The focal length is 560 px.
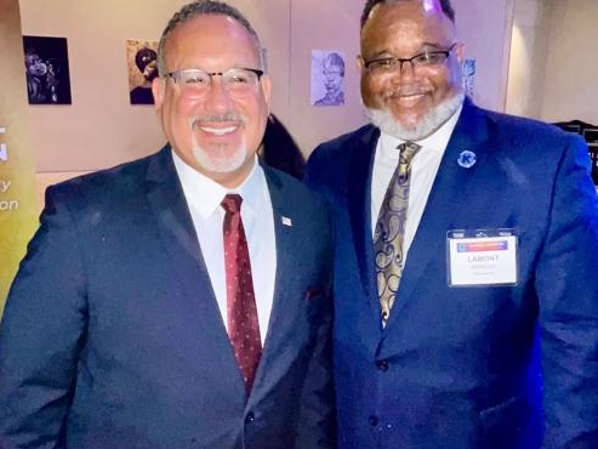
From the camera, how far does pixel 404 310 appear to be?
141 cm

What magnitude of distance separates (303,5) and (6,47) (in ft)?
7.00

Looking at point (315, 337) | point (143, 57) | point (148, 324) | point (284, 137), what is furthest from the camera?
point (284, 137)

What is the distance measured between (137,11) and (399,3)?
8.53ft

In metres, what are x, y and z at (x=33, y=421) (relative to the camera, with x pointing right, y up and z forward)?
(-0.57, -0.42, 1.20)

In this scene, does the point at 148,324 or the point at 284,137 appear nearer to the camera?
the point at 148,324

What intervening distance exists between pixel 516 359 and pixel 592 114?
10161mm

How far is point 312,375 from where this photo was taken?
1.51 m

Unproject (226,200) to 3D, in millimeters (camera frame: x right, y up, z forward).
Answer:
(-171, 56, 1309)

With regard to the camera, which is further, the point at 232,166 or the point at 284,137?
the point at 284,137

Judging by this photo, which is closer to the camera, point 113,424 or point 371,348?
point 113,424

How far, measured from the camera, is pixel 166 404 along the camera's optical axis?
1.21 metres

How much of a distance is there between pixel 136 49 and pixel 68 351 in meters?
2.90

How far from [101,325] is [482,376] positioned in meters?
0.94

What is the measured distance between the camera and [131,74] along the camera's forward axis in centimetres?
369

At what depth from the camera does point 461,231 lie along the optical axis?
140 cm

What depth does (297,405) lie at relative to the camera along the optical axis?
142 centimetres

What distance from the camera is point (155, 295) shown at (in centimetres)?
119

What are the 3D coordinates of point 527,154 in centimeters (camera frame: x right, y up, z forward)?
(58, 18, 143)

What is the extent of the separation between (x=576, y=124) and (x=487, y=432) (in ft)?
31.0

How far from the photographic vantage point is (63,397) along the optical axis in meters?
1.24

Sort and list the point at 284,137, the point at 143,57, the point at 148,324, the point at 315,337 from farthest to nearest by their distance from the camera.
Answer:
the point at 284,137 > the point at 143,57 > the point at 315,337 > the point at 148,324

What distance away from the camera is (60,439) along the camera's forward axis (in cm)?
125
